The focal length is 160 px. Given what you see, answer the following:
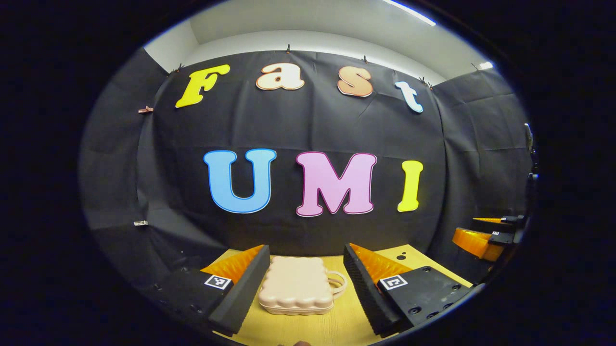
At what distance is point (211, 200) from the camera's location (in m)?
0.63

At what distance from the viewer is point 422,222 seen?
732 mm

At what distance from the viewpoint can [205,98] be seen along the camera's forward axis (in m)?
0.58

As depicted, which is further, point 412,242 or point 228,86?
point 412,242

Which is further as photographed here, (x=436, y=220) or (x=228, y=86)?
(x=436, y=220)

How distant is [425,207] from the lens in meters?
0.72

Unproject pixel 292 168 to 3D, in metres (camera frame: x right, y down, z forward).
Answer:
(-0.077, -0.037, 0.649)

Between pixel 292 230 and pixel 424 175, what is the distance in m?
0.78

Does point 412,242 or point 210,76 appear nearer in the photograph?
point 210,76

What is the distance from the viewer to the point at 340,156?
66.2 cm

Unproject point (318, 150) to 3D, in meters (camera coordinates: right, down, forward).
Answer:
(0.030, -0.126, 0.654)

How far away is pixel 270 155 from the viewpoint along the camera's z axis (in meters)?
0.63

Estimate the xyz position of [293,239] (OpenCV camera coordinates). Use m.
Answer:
(-0.086, 0.354, 0.707)

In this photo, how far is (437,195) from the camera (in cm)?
72.7

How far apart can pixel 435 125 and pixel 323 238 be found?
1033mm

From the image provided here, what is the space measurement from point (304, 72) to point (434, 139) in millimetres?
869

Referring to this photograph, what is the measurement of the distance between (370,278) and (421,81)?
141.0 centimetres

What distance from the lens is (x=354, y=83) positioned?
2.226ft

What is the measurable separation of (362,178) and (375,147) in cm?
17.8

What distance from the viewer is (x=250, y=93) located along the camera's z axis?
0.60m

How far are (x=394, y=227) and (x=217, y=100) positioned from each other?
119.5 cm
